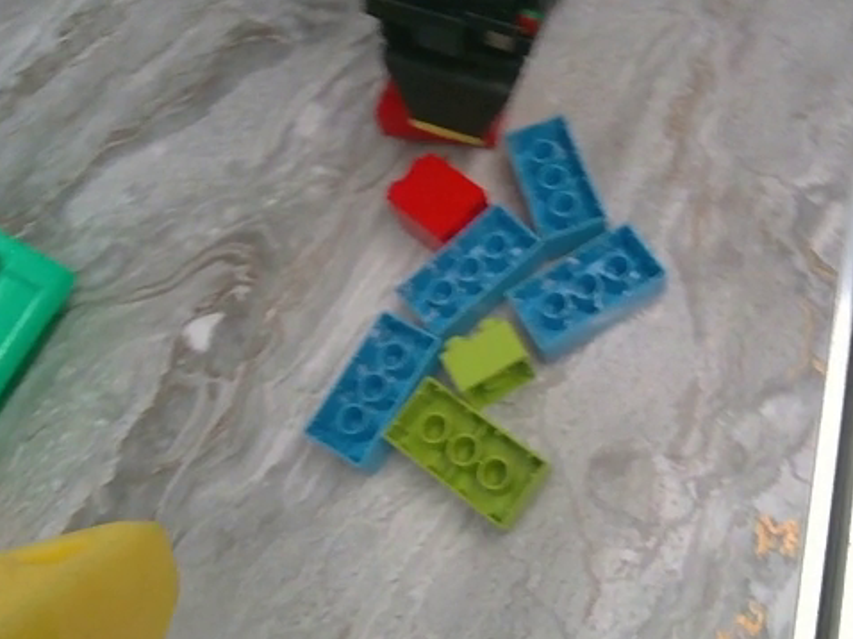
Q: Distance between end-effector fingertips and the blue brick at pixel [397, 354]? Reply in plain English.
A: My estimate: 22.5 cm.
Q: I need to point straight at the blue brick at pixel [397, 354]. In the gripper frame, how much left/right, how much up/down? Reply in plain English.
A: The sideways and vertical offset from the gripper's axis to the blue brick at pixel [397, 354] is 5.4 cm left and 8.4 cm down.
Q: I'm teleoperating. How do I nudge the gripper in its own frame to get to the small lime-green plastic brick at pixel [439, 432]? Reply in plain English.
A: It's 3.3 cm left, 10.6 cm down and 17.4 cm forward in the gripper's frame.
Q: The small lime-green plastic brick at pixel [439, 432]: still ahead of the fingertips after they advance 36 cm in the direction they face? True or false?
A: False
